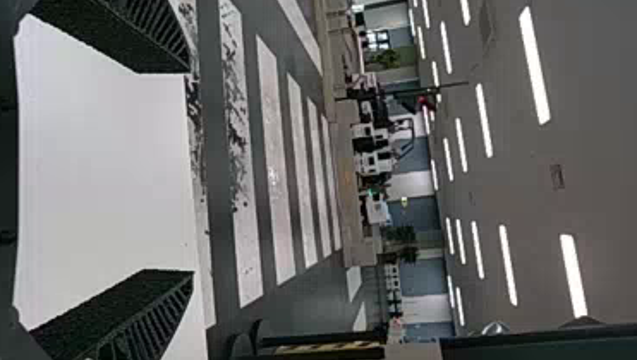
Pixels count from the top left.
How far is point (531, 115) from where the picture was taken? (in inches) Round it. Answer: 164
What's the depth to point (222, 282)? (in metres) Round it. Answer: 2.24
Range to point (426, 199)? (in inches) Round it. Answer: 549
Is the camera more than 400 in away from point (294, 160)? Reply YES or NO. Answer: NO
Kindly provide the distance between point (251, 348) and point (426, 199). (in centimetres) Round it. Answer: 1237
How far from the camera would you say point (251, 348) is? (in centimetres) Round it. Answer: 241
